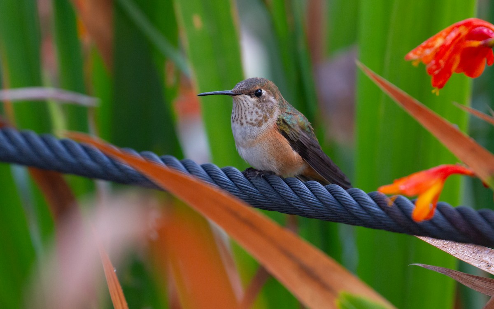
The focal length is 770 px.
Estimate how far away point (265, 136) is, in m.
0.27
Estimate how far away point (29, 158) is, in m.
0.23
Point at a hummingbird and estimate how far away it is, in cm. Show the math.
Position in the image: (277, 134)
Opposite edges: (215, 91), (350, 187)
Size in pixels = √((350 − 215)² + (187 − 91)²) = 166 px
Real size ≈ 6.0 cm
Depth = focal length × real size ÷ size in pixels = 770 × 6.0 ÷ 166 = 27.8 cm
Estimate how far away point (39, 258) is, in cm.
28.3
